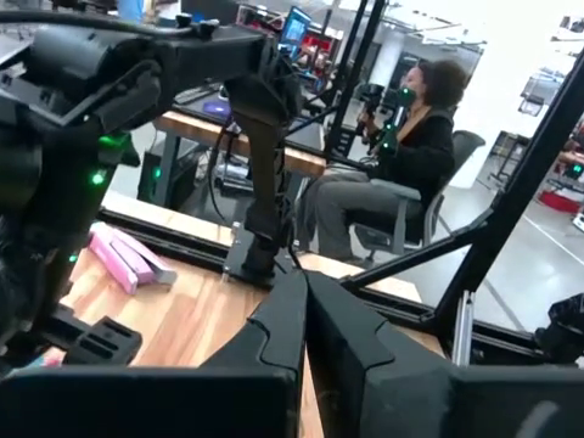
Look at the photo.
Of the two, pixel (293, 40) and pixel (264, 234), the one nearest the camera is pixel (264, 234).
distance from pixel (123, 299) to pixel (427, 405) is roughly 24.5in
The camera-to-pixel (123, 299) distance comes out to 23.2in.
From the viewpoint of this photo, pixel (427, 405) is 1.6in away.
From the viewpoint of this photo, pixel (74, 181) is 8.3in away.
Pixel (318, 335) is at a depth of 3.3in.
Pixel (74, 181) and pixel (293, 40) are 129.8in apart.
